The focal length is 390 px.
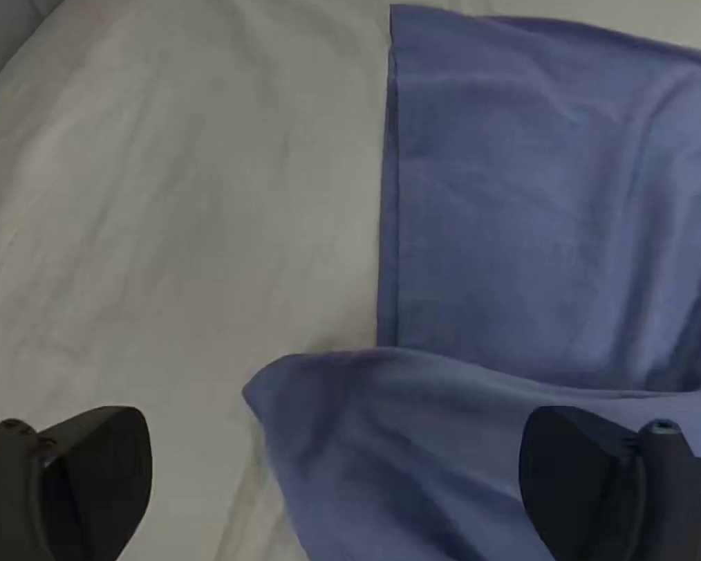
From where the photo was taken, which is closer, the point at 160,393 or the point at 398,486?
the point at 398,486

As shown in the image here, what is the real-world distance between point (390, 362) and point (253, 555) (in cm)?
10.2

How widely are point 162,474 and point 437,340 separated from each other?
0.137m

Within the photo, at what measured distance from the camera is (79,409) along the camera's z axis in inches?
6.45

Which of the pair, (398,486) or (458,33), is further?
(458,33)

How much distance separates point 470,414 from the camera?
148 mm

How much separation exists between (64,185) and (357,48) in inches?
9.11

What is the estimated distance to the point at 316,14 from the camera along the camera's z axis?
270 mm

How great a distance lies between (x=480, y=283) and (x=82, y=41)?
46.3cm

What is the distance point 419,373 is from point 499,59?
0.729 ft

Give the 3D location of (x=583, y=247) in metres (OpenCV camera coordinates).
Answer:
(0.119, -0.014, 0.178)

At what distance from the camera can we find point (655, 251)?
0.174m

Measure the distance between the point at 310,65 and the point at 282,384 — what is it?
208mm

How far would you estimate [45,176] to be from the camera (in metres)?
0.227

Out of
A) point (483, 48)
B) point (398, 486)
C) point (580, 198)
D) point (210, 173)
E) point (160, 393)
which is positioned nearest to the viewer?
point (398, 486)

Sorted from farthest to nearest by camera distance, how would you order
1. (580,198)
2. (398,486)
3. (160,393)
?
(580,198) > (160,393) > (398,486)

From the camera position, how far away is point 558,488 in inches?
2.99

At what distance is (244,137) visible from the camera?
0.221 meters

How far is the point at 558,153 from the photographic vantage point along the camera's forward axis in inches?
7.92

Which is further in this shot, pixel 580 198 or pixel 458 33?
pixel 458 33

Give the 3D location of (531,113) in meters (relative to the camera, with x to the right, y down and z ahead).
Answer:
(0.115, -0.102, 0.214)

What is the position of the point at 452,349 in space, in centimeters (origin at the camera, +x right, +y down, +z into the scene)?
(4.4, 3.0, 16.6)

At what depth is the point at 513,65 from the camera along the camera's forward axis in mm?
233
